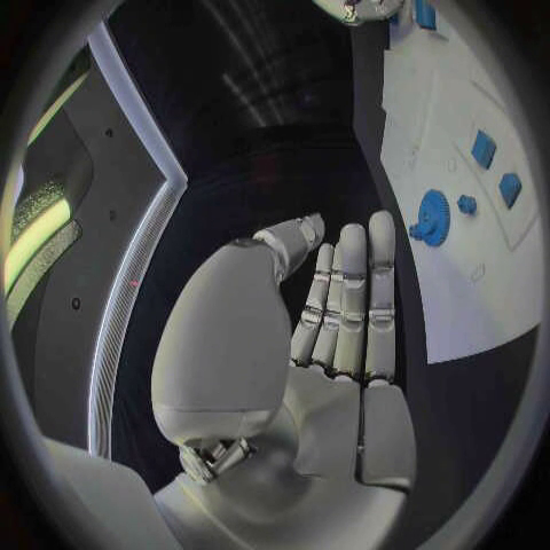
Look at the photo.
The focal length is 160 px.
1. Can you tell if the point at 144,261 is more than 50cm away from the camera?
yep
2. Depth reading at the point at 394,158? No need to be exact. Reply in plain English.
It's 25cm away.
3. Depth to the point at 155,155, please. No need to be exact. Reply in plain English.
It's 124cm away.
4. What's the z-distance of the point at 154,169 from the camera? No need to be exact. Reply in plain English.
Approximately 123cm.
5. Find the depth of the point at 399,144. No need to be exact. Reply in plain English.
Depth: 22cm.
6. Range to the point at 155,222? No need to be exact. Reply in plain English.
Looks like 115cm.
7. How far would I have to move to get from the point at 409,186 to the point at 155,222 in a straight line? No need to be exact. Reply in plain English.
The distance is about 170cm.
